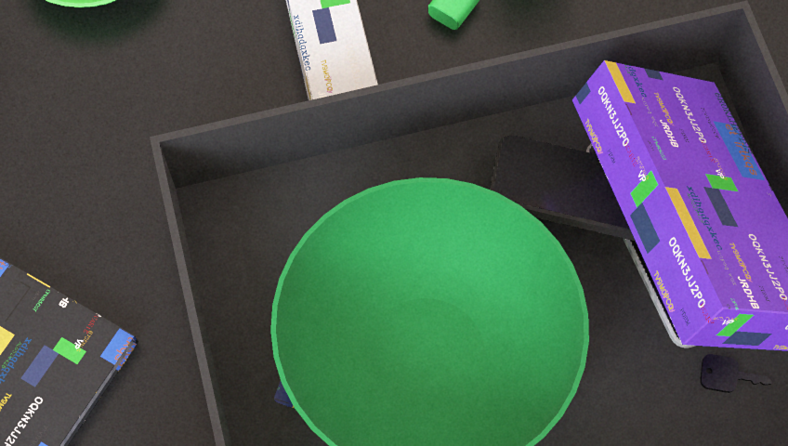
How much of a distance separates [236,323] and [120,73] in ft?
0.677

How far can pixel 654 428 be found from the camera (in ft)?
2.694

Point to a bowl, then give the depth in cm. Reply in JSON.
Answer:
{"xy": [429, 320], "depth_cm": 84.2}

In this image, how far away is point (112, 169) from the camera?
0.888m

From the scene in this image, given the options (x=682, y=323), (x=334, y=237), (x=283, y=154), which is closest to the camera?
(x=682, y=323)

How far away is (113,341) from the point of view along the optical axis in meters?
0.827

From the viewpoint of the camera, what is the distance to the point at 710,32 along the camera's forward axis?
0.875m

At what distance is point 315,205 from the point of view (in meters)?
0.877

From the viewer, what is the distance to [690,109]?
833 millimetres

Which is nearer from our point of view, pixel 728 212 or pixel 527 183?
pixel 728 212

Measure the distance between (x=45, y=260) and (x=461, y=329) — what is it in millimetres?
279

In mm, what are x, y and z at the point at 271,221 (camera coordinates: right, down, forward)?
(-82, -1, 872)

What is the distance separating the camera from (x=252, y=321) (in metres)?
0.845

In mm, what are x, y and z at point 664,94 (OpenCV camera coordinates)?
(173, -82, 829)

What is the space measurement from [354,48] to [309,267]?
0.165 metres

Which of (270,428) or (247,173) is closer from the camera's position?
(270,428)

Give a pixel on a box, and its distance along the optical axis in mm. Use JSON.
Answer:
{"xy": [692, 203], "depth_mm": 765}

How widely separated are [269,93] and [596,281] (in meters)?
0.261

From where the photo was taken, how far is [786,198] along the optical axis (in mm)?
859
